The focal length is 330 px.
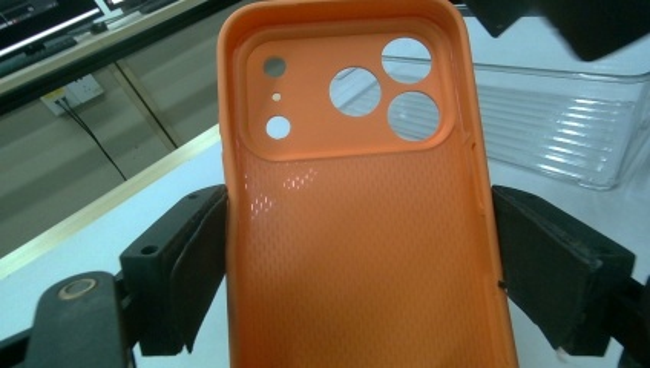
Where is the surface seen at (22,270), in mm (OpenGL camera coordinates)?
(-292, -84, -318)

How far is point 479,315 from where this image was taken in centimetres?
8.5

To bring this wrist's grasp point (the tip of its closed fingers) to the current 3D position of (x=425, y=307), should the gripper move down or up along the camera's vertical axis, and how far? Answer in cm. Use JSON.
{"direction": "down", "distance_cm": 2.5}

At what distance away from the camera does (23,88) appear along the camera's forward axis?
1039mm

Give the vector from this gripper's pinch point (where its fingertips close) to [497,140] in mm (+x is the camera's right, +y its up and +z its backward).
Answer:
(121, 39, -138)

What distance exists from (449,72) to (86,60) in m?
1.379

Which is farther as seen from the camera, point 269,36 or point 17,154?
point 17,154

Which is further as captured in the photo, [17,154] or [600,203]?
[17,154]

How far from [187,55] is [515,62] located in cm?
132.1

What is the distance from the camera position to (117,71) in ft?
3.972

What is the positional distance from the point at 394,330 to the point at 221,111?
0.073 m

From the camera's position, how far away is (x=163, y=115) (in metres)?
1.367

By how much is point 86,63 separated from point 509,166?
134.9 centimetres

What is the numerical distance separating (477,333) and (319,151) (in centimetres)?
6.3

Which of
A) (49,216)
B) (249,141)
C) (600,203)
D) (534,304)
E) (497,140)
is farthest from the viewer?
(49,216)

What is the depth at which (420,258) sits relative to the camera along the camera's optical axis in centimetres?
8.8

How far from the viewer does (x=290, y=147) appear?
0.093 meters

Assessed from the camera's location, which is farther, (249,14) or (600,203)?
(600,203)

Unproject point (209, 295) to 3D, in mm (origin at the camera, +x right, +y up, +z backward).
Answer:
(-27, -26, -77)

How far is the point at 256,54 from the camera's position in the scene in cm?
9.5

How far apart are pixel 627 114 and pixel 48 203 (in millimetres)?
1558

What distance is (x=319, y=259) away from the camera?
8.7 centimetres

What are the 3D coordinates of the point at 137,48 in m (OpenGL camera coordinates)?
(-0.680, 0.491, -1.199)

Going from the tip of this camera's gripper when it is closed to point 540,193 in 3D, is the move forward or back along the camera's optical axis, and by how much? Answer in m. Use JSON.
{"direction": "forward", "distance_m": 0.092}

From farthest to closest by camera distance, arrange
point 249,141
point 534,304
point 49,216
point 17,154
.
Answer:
point 49,216, point 17,154, point 249,141, point 534,304

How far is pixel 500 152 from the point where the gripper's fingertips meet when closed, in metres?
0.176

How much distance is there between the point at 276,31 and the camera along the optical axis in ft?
0.306
